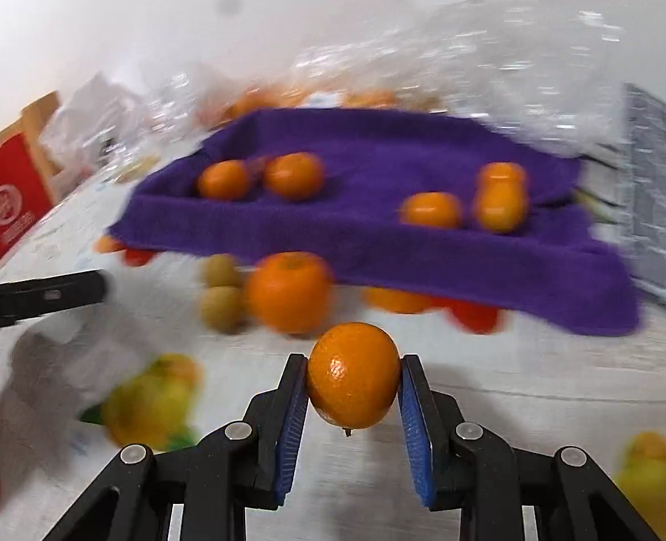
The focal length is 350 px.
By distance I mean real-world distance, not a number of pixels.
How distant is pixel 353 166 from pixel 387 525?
283 millimetres

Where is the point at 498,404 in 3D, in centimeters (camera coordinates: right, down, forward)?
(7.5, 6.1, 13.9)

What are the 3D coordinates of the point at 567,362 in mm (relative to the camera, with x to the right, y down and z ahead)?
(120, 48, 148)

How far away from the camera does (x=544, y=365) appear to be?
0.15m

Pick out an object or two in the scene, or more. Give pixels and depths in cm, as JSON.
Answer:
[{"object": "purple towel", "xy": [404, 241], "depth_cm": 18.4}, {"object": "small orange", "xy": [354, 375], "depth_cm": 10.3}]

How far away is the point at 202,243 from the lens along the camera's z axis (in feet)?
0.77

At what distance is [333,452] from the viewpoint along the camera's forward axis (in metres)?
0.13

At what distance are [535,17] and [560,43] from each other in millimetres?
37

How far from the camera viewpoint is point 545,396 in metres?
0.14

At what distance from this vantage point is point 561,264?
0.505 feet

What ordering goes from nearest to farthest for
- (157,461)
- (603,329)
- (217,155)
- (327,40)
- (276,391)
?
(157,461) < (276,391) < (603,329) < (217,155) < (327,40)

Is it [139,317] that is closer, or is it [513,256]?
[513,256]

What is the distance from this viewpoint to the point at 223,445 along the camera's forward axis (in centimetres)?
7.3

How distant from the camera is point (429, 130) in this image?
1.071ft

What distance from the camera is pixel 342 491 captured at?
0.389ft

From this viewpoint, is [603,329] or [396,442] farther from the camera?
[603,329]

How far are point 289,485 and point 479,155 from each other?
1.060 feet
